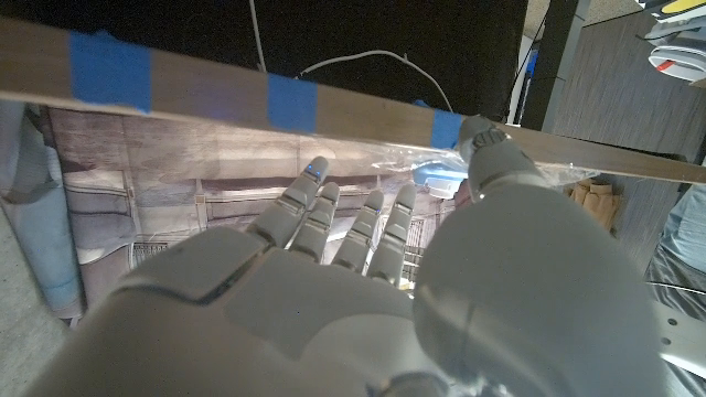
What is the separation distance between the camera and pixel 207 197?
30.20 inches

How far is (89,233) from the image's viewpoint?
26.56 inches

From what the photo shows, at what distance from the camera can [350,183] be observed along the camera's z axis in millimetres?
925

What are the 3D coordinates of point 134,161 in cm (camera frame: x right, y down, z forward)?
(-63.6, -11.9, 69.6)

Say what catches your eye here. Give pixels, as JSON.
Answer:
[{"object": "spool", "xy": [441, 176]}]

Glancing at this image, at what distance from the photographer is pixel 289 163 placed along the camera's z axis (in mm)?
834

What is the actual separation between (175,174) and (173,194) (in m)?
0.06

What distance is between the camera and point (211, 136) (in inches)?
28.87

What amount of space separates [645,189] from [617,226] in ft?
0.80

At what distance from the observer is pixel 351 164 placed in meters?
0.91

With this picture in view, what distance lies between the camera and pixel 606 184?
1.59 metres

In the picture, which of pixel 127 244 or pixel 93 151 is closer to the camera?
pixel 93 151

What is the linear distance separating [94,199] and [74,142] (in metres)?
0.14

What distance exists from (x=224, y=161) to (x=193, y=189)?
12.0cm

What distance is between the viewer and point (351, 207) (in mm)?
946

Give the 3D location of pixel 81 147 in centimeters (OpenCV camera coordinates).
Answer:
(-71.4, -14.3, 63.3)
